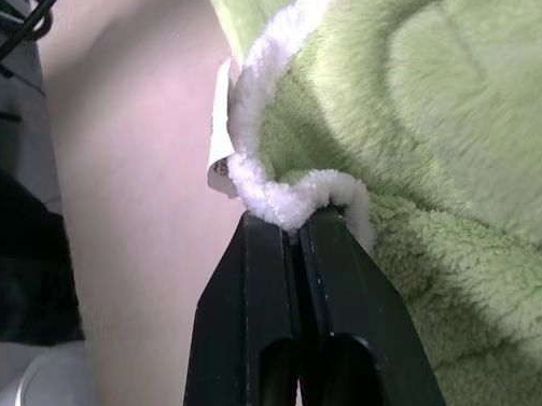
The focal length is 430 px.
Question: How far does the spot at pixel 144,375 lie from the point of view of this shot? (Unit: centimeters)
Answer: 15.1 cm.

Question: Compute the depth of the spot at pixel 477,64 in camera coordinates. (Unit: centimeters)
Answer: 8.8 cm.

Question: Which object has the greater depth, the spot at pixel 287,305 or the spot at pixel 167,311?
Answer: The spot at pixel 167,311.

Question: Need the farther of the spot at pixel 415,44 and the spot at pixel 102,17 from the camera.
Answer: The spot at pixel 102,17.

Question: Estimate the camera's range to the spot at pixel 4,404. (Unit: centimeters)
Answer: 29.4 cm.

Question: Estimate the true distance between the spot at pixel 287,305 and the spot at pixel 144,375. (Unit: centimeters)
Answer: 11.0 cm.

Question: If I drew a straight line from the spot at pixel 167,311 to the spot at pixel 477,64, how long would it be? (Unit: centimeters)
Answer: 12.6 cm.

